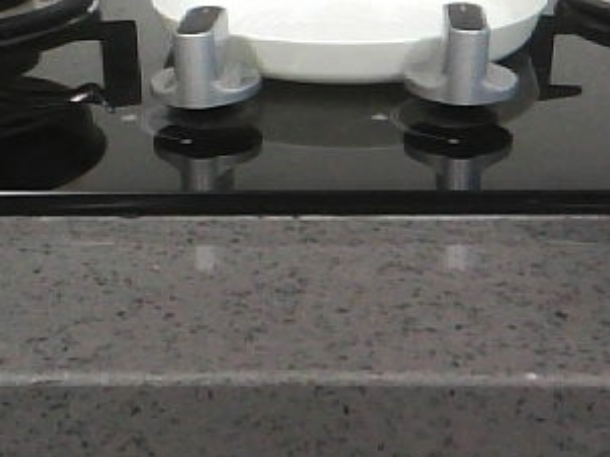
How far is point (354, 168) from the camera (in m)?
0.862
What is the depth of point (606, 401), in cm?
23.2
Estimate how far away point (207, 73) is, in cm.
34.7
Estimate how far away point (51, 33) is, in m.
0.485
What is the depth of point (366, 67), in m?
0.391
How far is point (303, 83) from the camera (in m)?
0.401
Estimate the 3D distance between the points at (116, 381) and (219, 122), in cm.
14.9
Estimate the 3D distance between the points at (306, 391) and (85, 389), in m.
0.051
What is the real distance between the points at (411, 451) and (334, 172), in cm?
63.2
